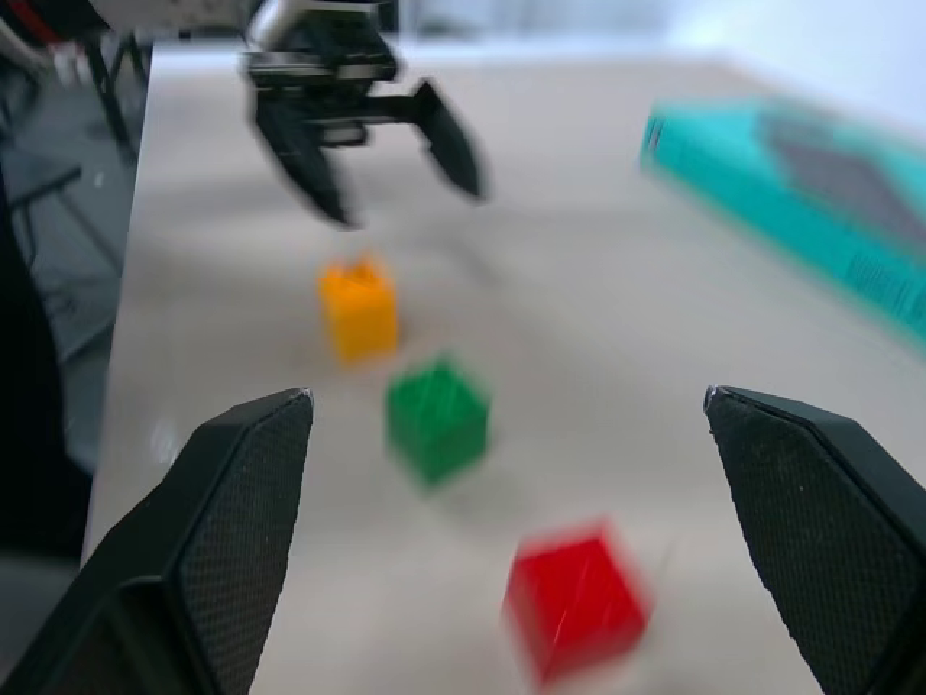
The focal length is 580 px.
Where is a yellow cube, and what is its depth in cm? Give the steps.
Location: (358, 293)
Edge pixels: (350, 265), (373, 355)
Size in pixels = √((373 − 350)² + (355 − 265)²) = 93 px
Physical size ≈ 4.4 cm
Depth = focal length × physical size ÷ size in pixels = 580 × 4.4 ÷ 93 = 27.4 cm
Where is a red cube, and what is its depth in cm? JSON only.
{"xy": [576, 604], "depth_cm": 14.9}
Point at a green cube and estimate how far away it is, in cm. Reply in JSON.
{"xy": [436, 411], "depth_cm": 20.4}
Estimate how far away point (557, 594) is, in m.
0.151
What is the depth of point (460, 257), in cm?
35.1
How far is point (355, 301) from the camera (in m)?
0.257
